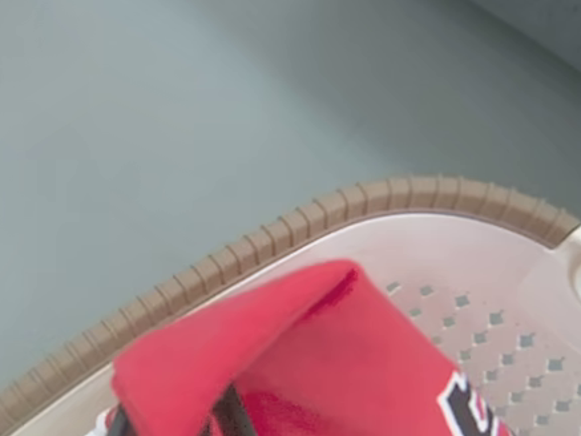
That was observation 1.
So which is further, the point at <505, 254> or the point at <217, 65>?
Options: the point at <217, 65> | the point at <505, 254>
the point at <217, 65>
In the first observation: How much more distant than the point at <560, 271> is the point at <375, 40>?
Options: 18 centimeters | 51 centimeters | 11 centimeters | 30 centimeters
30 centimeters
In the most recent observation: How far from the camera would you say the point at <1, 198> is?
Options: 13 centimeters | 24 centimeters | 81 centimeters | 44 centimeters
44 centimeters
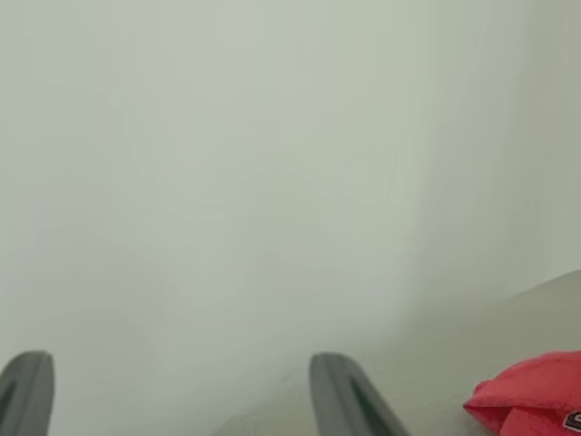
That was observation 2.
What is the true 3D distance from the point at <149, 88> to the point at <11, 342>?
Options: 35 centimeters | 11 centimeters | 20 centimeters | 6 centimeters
35 centimeters
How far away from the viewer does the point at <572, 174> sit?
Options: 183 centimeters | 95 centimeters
183 centimeters
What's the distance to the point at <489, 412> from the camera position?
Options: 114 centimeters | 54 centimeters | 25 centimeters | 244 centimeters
54 centimeters
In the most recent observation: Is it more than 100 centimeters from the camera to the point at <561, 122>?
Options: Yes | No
Yes
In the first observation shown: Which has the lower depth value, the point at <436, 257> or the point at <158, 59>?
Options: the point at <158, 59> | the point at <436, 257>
the point at <436, 257>
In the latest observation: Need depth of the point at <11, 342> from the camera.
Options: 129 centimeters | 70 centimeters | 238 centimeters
70 centimeters
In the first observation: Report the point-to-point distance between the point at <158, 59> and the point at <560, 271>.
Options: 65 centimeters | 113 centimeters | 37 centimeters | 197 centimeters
37 centimeters
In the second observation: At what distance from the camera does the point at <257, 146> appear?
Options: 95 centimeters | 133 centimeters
95 centimeters
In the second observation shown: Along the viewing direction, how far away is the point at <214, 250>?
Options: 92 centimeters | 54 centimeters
92 centimeters
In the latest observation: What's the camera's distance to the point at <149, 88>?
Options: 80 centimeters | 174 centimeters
80 centimeters
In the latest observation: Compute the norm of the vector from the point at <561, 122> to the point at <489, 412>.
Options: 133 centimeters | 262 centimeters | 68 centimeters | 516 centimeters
133 centimeters
